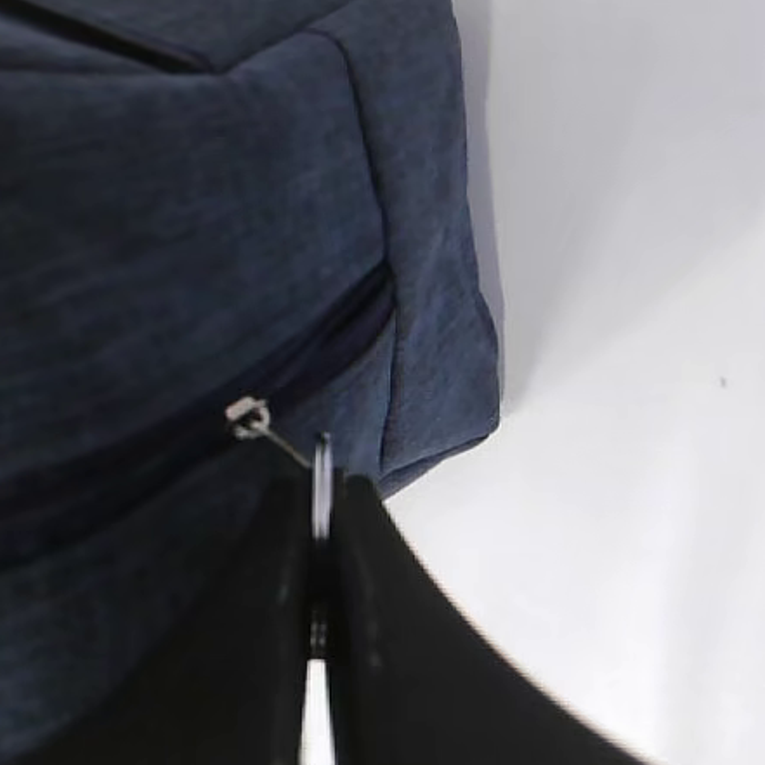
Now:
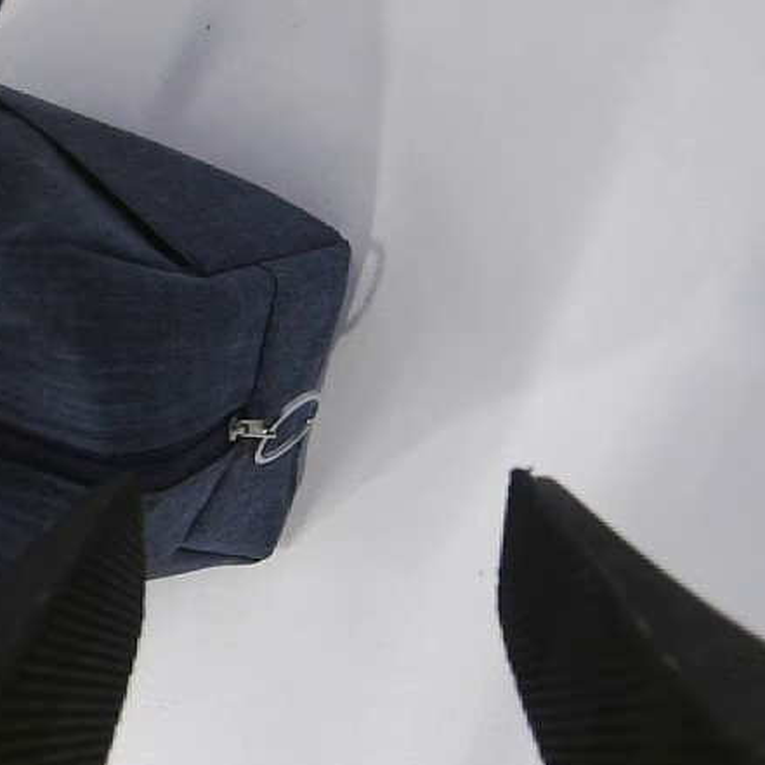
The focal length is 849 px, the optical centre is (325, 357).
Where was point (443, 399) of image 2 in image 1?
[625, 157]
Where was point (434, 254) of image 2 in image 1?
out of view
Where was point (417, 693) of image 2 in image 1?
[661, 546]
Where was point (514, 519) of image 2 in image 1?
on the gripper
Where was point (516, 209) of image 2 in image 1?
out of view
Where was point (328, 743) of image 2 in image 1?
[556, 622]
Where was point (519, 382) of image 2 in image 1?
[737, 101]
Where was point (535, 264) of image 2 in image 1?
out of view
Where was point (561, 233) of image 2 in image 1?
out of view
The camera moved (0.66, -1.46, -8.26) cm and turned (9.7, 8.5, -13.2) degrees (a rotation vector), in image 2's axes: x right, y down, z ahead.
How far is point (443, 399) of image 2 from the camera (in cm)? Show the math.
Same point in image 1: (625, 157)
Lens distortion: small
Corrected for the turn = (625, 157) rotated by (-9.7, -8.5, 13.2) degrees = (505, 363)
Disparity in x = 505 - 443 = 62 px
Pixels from centre = 505 - 325 = 180 px
Depth = (focal length * move right - pixels from centre * move ahead) / disparity = (849 * 0.66 - 180 * (-8.26)) / 62 = (560.34 - (-1486.8)) / 62 = 2047.14 / 62 = 33.0 cm
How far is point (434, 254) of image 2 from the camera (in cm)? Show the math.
Same point in image 1: out of view, so can't triangulate
Depth by eye ~ 33.7 cm
